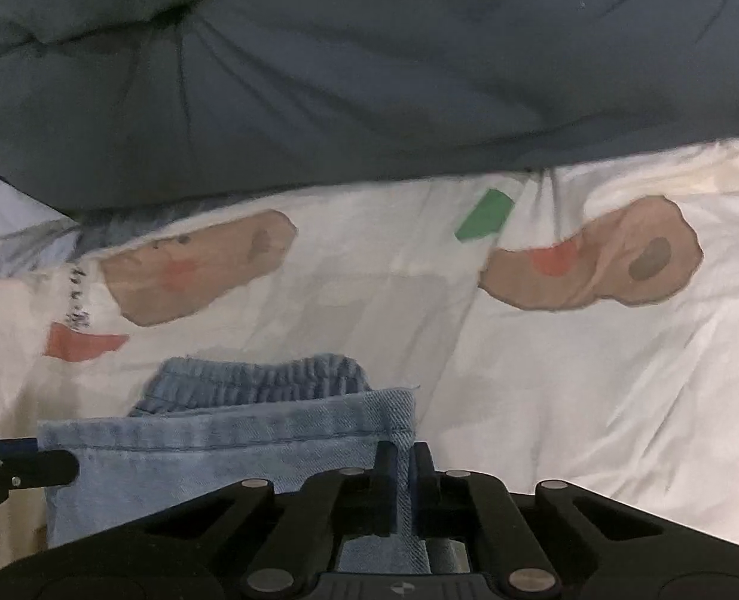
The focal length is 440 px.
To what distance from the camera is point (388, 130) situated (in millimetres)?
319

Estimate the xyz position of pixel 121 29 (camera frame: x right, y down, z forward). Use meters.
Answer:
(-0.215, -0.237, 0.281)

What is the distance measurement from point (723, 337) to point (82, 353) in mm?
495

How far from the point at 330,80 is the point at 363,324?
0.591 feet

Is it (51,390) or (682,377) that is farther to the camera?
(51,390)

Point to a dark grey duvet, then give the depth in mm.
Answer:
(349, 48), 278 mm

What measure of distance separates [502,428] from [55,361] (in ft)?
1.258

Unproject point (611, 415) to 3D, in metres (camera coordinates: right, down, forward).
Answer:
(0.140, 0.064, 0.220)

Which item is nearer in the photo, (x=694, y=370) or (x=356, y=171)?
(x=694, y=370)

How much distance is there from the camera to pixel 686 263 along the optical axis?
230 millimetres

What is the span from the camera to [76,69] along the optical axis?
0.987ft

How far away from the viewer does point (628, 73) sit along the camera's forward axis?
0.238 metres

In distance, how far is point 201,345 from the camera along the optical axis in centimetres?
32.7

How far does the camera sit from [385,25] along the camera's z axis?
262 mm

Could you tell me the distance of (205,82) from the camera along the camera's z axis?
309 millimetres

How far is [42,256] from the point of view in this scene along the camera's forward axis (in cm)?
41.9

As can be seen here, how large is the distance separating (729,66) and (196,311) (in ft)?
1.519

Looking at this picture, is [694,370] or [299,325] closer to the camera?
[694,370]
